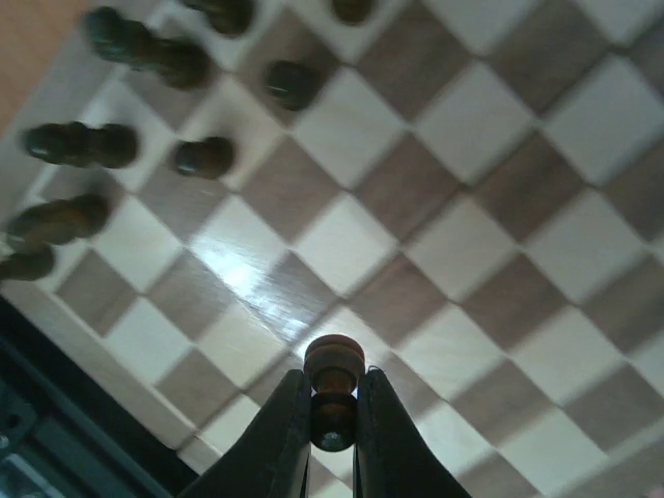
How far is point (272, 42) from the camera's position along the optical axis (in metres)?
0.139

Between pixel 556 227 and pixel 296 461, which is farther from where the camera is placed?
pixel 556 227

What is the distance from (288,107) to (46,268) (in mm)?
124

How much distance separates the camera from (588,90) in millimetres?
129

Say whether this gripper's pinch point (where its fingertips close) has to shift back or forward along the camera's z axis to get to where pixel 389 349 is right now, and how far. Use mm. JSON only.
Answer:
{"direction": "forward", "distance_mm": 65}

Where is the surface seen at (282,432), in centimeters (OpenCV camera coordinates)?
(-0.8, 2.8, 6.2)

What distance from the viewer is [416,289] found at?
6.00 inches

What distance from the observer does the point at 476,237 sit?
0.475 ft

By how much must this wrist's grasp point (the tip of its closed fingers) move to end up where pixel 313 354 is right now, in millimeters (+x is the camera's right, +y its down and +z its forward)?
(-6, -7, 8)

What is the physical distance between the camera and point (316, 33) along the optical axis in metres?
0.136

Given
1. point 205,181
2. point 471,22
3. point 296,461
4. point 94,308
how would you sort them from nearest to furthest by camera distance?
1. point 296,461
2. point 471,22
3. point 205,181
4. point 94,308

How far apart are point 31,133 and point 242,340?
0.332 feet

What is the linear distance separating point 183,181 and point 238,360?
76 millimetres

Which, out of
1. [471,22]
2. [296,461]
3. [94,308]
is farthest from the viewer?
[94,308]

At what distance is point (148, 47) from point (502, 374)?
16.3 centimetres

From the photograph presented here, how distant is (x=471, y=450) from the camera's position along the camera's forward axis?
16.7cm

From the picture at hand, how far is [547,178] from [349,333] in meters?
0.091

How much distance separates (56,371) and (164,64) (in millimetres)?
192

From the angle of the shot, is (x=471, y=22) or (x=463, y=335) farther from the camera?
(x=463, y=335)

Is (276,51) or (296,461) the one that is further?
(276,51)

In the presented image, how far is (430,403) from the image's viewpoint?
0.164m

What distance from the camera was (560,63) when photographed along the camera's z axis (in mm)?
128

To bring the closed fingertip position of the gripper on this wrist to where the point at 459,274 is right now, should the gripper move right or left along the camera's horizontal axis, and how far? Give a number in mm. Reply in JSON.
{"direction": "right", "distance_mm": 45}

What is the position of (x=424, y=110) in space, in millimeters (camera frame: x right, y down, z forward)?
(31, -47, 137)

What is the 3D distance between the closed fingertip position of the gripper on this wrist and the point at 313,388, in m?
0.006

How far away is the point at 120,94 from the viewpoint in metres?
0.151

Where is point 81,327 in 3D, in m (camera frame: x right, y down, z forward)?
(-0.111, 0.035, 0.178)
